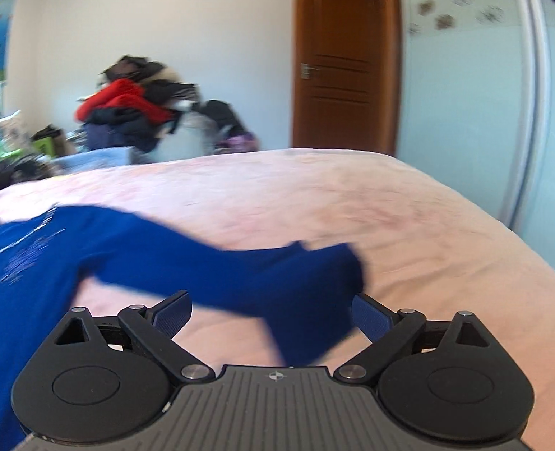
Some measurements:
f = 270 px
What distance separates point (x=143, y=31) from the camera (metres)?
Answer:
Point (x=143, y=31) sits 1.66 m from the camera.
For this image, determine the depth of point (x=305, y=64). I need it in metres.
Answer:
The distance from the camera to point (x=305, y=64) is 1.99 m.
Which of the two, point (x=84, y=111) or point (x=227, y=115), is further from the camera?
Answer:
As for point (x=84, y=111) and point (x=227, y=115), the farther away is point (x=227, y=115).
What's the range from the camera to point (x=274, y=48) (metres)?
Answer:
Point (x=274, y=48) lies at roughly 1.90 m from the camera.
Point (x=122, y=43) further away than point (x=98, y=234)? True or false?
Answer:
True
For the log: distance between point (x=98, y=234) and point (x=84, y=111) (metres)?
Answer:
The segment joining point (x=98, y=234) and point (x=84, y=111) has a length of 1.80 m.
